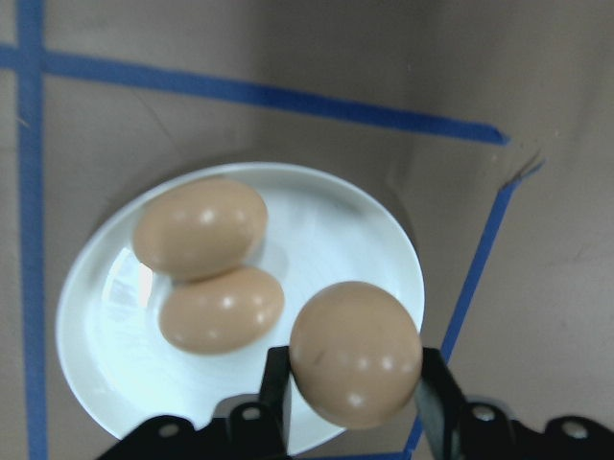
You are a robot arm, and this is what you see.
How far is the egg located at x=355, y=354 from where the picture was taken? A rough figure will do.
0.12 meters.
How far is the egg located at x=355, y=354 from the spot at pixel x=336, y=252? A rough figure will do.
0.12 meters.
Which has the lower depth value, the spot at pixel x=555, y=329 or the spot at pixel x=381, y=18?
The spot at pixel x=381, y=18.
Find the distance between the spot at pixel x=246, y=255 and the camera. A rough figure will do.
0.20 meters.
